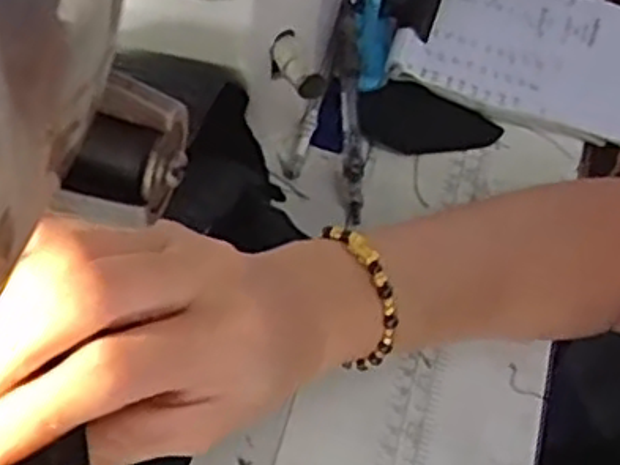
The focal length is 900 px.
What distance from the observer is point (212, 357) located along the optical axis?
235mm

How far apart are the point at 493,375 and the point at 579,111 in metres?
0.17

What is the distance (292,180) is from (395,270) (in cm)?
16.7

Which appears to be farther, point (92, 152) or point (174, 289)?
point (174, 289)

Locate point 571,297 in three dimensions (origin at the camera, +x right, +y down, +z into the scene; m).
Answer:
(0.113, 0.028, 0.391)

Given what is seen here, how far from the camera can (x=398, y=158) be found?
0.50 metres

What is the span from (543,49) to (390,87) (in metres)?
0.10

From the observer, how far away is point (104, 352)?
8.52 inches

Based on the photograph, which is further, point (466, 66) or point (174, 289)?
point (466, 66)

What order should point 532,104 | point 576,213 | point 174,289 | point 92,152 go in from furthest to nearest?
1. point 532,104
2. point 576,213
3. point 174,289
4. point 92,152

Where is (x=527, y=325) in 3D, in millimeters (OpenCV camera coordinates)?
(94, 40, 391)

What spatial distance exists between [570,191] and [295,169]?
0.15 meters

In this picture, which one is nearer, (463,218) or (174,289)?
(174,289)

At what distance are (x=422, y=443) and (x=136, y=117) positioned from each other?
1.061 feet

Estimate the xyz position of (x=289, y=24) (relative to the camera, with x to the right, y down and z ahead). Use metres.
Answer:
(-0.010, -0.099, 0.424)

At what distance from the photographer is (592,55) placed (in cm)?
52.7

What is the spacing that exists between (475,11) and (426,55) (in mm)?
48

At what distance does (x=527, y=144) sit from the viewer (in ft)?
1.65

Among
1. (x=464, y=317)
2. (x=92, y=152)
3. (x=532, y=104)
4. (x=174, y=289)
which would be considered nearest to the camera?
(x=92, y=152)

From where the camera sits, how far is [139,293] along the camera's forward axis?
227 mm

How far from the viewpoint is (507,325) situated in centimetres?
38.3

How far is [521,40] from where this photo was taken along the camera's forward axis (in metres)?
0.53

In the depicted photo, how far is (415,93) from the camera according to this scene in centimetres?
51.4
